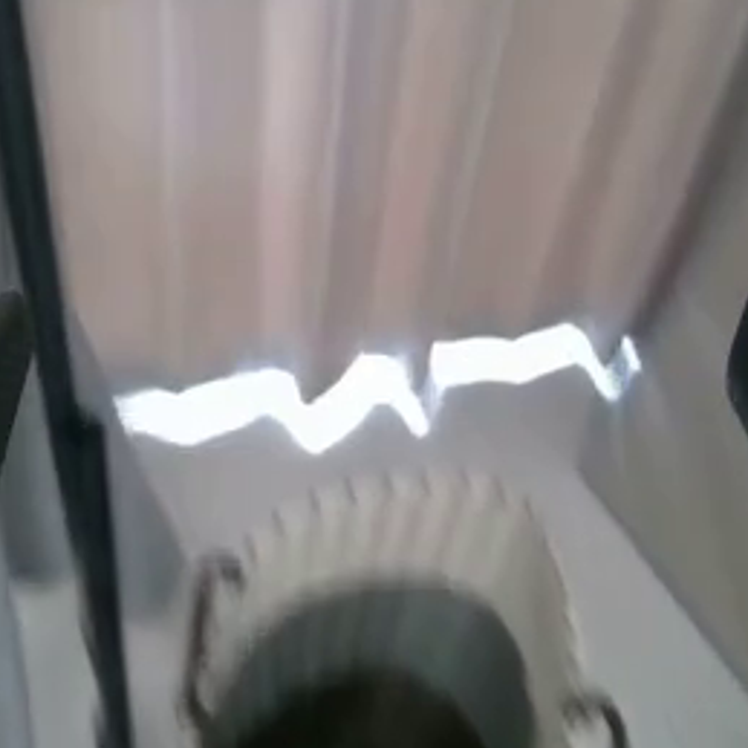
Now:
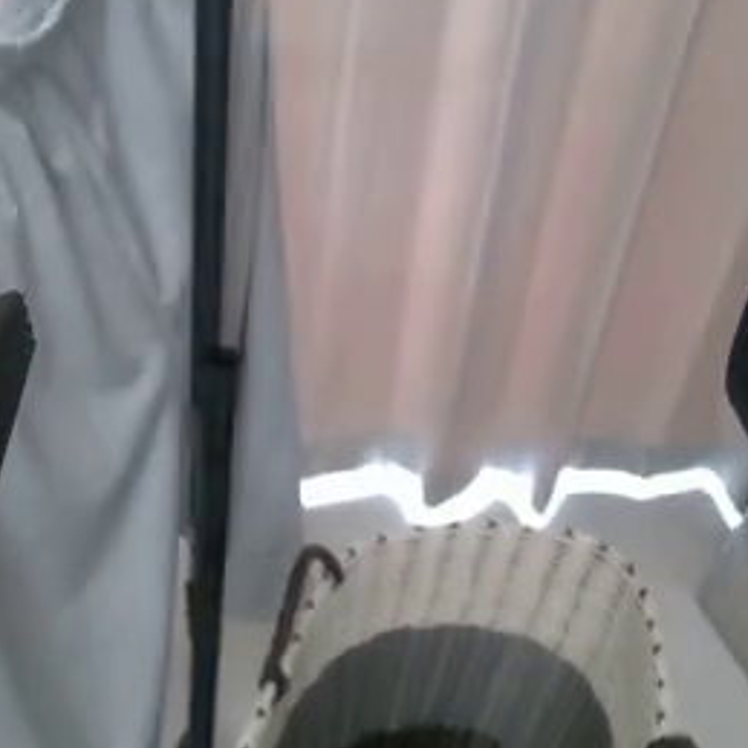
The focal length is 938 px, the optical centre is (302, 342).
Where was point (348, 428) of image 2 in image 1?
[216, 343]
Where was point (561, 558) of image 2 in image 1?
[461, 506]
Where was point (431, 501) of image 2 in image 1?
[308, 397]
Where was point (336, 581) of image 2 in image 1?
[239, 586]
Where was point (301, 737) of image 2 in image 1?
[222, 721]
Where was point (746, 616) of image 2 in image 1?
[624, 478]
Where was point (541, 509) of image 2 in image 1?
[420, 394]
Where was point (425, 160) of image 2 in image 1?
[265, 67]
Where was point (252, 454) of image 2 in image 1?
[130, 486]
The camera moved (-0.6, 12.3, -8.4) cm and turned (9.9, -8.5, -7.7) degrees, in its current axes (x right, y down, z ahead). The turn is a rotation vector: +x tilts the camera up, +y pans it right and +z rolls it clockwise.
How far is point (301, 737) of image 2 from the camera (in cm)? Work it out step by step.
Match in image 1: (222, 721)
Lens distortion: small
With the camera's turn undone = (222, 721) rotated by (-9.9, 8.5, 7.7) degrees = (295, 916)
Parallax in y = 916 - 737 = 179 px
Pixels from centre = 916 - 342 = 574 px
Depth = (focal length * move down - pixels from centre * move ahead) / parallax = (938 * 12.3 - 574 * (-8.4)) / 179 = (11537.4 - (-4821.6)) / 179 = 16359 / 179 = 91.4 cm
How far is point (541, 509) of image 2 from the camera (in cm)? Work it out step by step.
Match in image 1: (420, 394)
Lens distortion: small
With the camera's turn undone = (420, 394) rotated by (-9.9, 8.5, 7.7) degrees = (550, 590)
Parallax in y = 590 - 509 = 81 px
Pixels from centre = 590 - 342 = 248 px
Depth = (focal length * move down - pixels from centre * move ahead) / parallax = (938 * 12.3 - 248 * (-8.4)) / 81 = (11537.4 - (-2083.2)) / 81 = 13620.6 / 81 = 168.2 cm
